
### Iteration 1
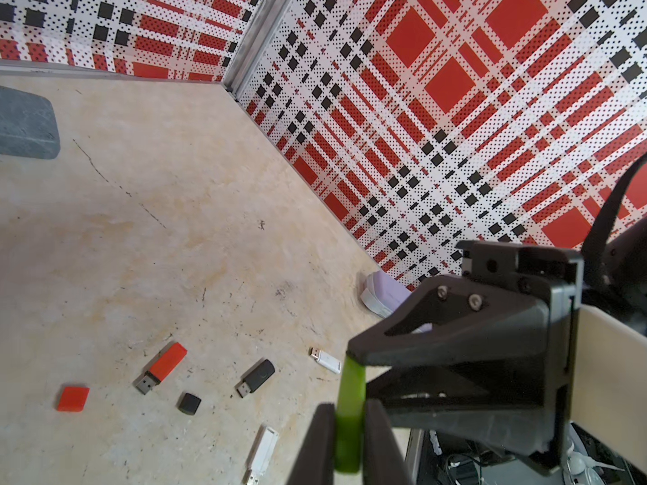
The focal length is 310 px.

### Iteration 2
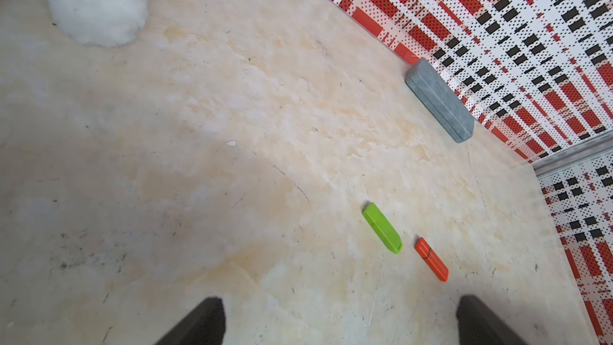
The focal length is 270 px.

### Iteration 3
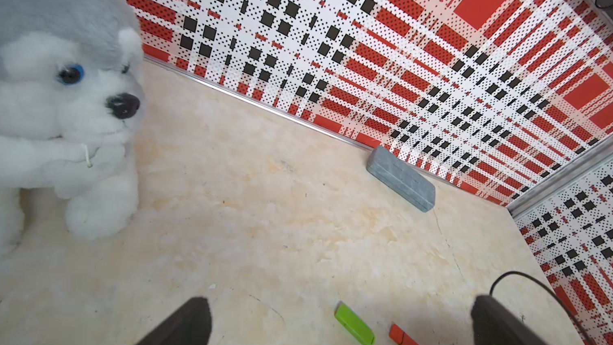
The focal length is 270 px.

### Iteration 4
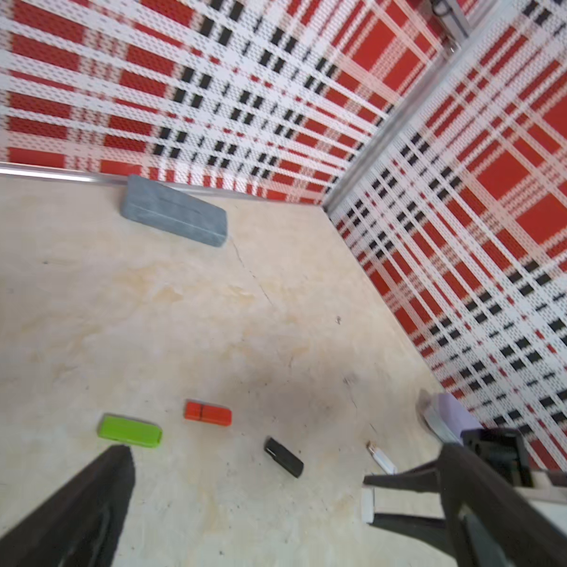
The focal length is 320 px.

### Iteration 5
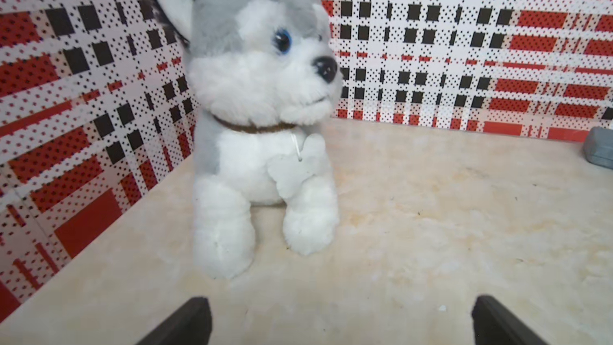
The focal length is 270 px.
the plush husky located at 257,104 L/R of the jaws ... Left
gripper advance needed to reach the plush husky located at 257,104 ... 11.5 centimeters
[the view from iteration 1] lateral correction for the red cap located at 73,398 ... Left
